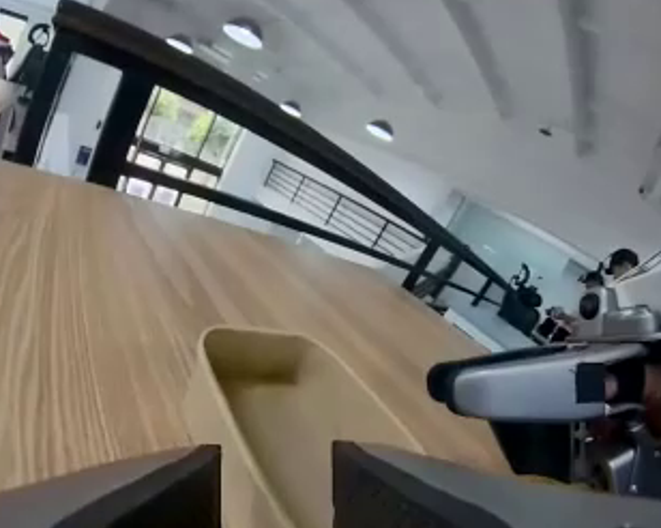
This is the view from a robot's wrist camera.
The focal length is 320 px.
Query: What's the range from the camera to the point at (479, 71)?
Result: 4.2 meters
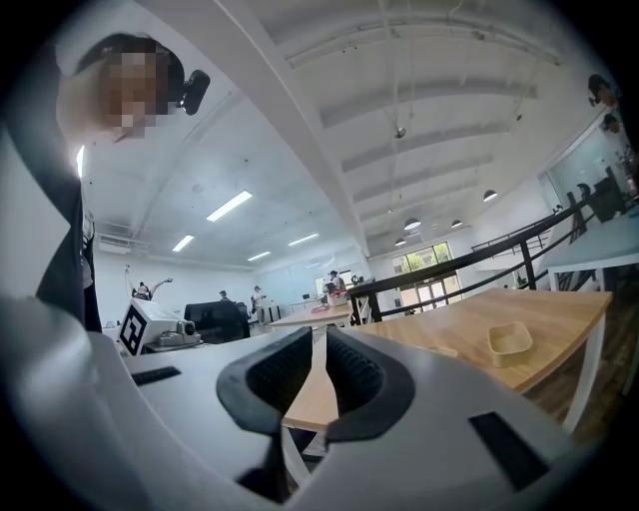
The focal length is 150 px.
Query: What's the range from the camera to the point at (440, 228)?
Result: 5.8 meters
